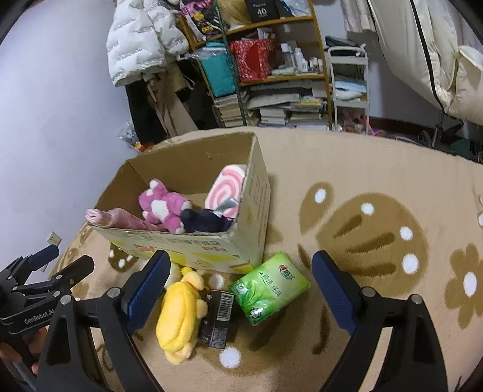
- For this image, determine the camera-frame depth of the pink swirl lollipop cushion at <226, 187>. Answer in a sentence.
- The depth at the pink swirl lollipop cushion at <226, 187> is 23.8 cm.
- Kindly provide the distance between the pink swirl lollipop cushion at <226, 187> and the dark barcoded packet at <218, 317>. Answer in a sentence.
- The dark barcoded packet at <218, 317> lies at a distance from the pink swirl lollipop cushion at <226, 187> of about 15.1 cm.
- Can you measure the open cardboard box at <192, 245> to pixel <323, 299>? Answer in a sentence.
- The direct distance between the open cardboard box at <192, 245> and pixel <323, 299> works out to 15.5 cm.
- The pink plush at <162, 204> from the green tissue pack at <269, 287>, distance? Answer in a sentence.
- The pink plush at <162, 204> and the green tissue pack at <269, 287> sit about 20.9 cm from each other.
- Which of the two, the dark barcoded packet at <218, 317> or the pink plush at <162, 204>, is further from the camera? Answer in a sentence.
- Ranking the dark barcoded packet at <218, 317> and the pink plush at <162, 204> by depth, the farther comes out as the pink plush.
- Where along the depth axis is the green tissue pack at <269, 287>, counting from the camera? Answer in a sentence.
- The green tissue pack at <269, 287> is at a depth of 18.2 cm.
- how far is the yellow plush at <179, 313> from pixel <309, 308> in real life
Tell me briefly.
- Straight-line distance, pixel <309, 308> to the yellow plush at <179, 313>: 13.7 cm.
